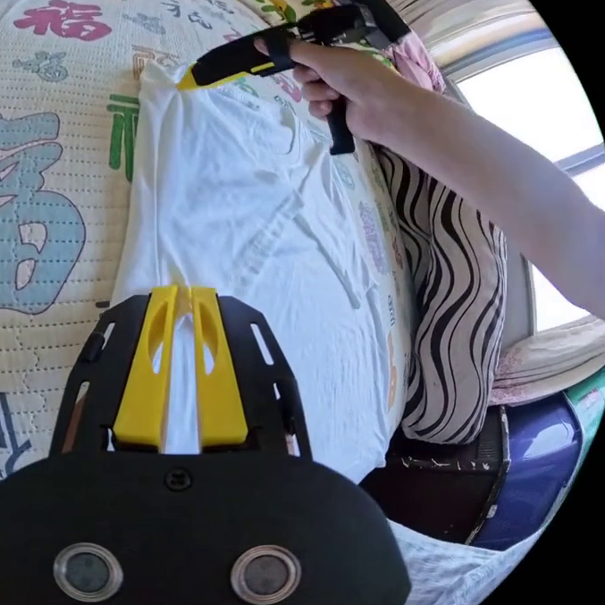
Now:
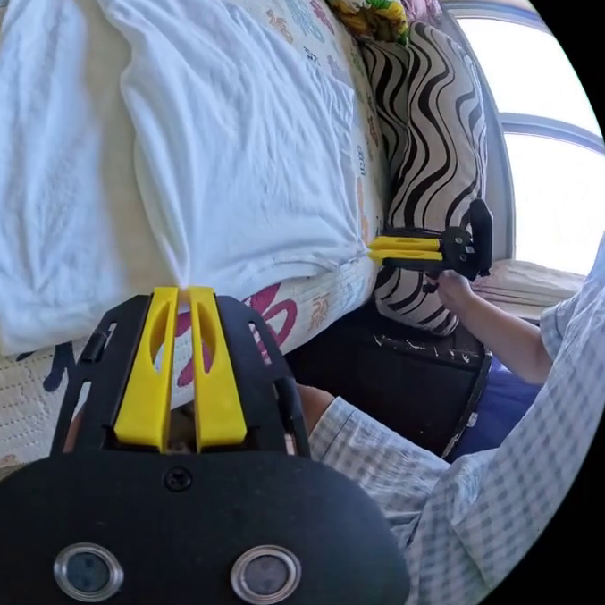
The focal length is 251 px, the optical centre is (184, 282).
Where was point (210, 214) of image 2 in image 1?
hidden
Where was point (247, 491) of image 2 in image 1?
on the gripper
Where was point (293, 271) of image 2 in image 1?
hidden
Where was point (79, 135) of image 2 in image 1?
hidden
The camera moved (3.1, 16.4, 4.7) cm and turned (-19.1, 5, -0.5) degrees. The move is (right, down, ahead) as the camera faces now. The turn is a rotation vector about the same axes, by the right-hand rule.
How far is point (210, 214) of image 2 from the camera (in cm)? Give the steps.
Same point in image 1: hidden, so can't triangulate
Depth: about 19.3 cm
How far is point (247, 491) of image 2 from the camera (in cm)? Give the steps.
Same point in image 1: it moves with the camera, so can't triangulate
Depth: about 4.2 cm
